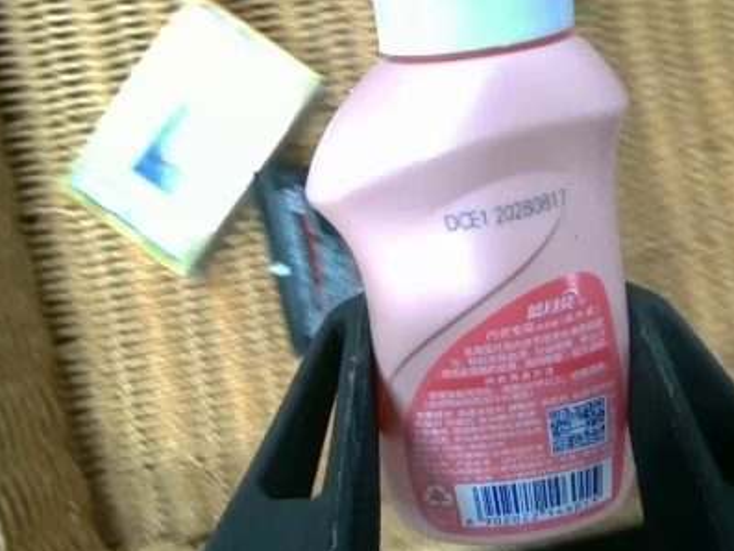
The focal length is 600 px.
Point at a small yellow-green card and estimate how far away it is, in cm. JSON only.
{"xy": [191, 134], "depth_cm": 23.5}
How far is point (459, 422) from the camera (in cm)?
10.0
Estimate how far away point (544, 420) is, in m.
0.099
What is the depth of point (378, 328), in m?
0.103
